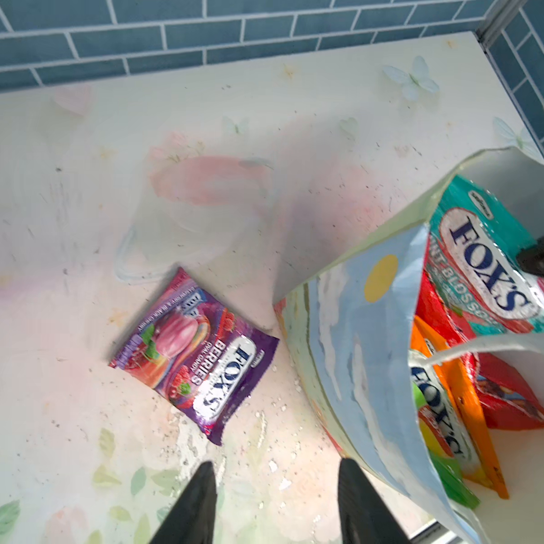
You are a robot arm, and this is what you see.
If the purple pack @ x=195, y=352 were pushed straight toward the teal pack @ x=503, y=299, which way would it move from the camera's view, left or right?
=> right
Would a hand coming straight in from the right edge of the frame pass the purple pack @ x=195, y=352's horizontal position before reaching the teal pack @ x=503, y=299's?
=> no
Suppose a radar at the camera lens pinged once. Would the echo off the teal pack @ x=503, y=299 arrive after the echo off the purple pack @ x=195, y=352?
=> no
